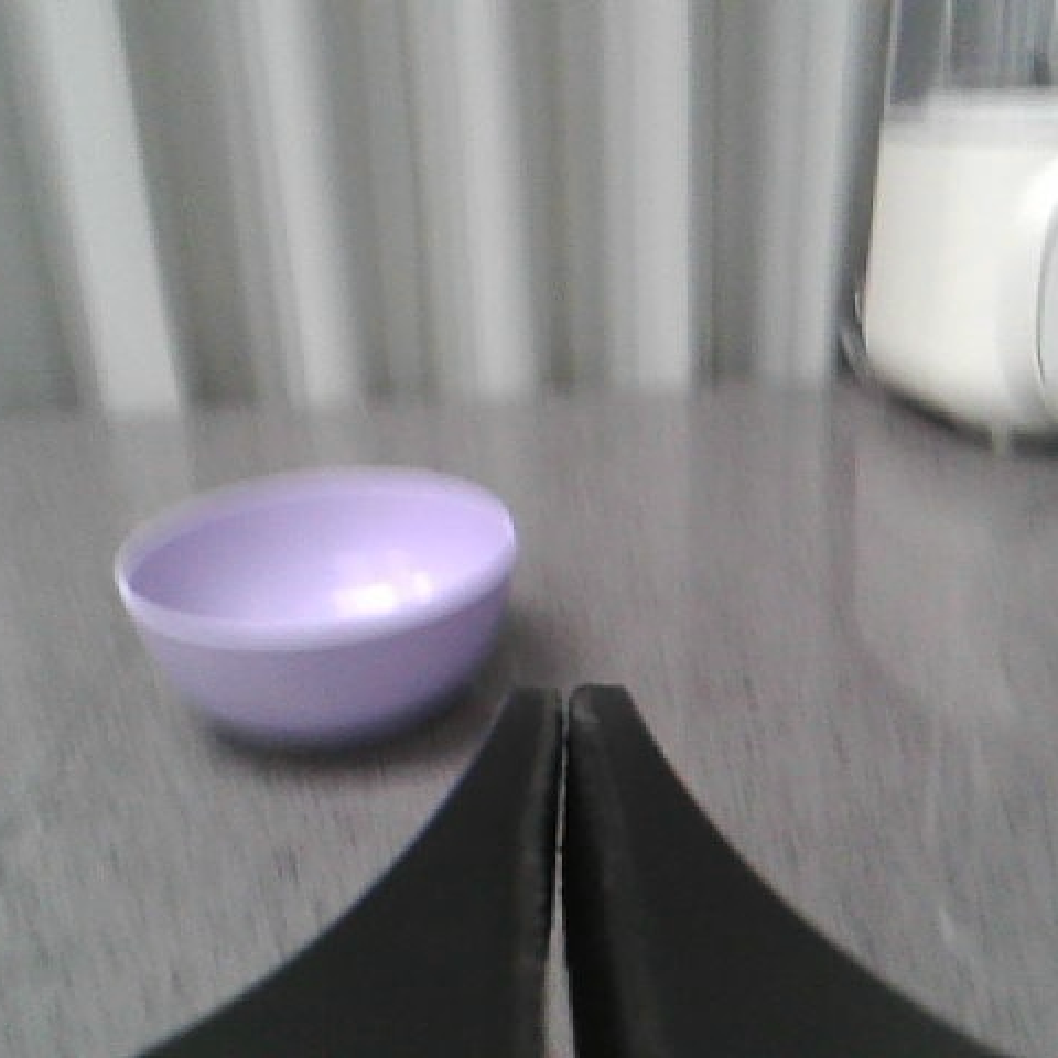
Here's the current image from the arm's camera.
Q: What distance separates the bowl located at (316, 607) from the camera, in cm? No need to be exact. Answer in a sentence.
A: Looking through the camera, the bowl located at (316, 607) is about 43 centimeters away.
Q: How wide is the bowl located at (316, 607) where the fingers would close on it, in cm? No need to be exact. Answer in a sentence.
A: The real width of the bowl located at (316, 607) is roughly 12 centimeters.
